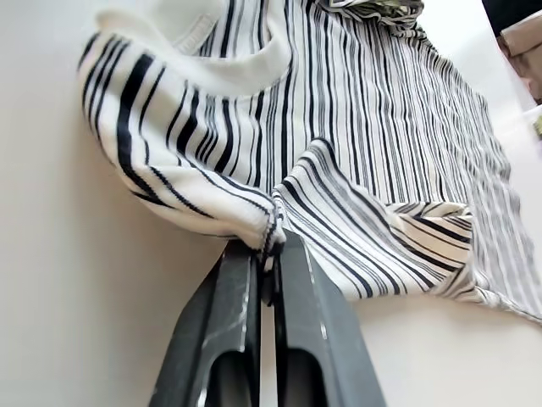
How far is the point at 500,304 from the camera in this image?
0.232 metres

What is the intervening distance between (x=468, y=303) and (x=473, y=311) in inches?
0.46

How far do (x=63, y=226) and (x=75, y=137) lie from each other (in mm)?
30

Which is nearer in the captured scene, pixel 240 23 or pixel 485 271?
pixel 240 23

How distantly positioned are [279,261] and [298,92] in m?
0.136

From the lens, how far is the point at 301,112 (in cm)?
16.3

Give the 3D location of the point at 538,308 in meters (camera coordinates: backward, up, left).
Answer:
(-0.292, -0.103, -0.311)

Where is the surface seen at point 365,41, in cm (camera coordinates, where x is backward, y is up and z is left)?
(-23.9, 16.5, -8.9)

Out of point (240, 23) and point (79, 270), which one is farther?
point (240, 23)

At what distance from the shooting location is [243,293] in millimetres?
63

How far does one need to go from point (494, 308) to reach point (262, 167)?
24.7 cm

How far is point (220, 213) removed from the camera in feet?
0.241

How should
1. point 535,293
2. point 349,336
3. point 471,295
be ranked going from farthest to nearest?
point 535,293, point 471,295, point 349,336

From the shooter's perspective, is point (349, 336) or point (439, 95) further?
point (439, 95)

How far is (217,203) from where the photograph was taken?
74mm

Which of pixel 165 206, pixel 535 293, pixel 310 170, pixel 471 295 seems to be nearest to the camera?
pixel 165 206

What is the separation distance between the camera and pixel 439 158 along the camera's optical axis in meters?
0.259

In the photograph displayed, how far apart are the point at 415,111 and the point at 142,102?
0.866 feet

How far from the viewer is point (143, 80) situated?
9.0cm

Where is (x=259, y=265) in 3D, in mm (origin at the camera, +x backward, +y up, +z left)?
(-73, -13, 3)

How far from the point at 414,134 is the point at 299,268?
9.36 inches

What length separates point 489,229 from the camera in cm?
27.4

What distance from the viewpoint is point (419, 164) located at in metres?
0.231
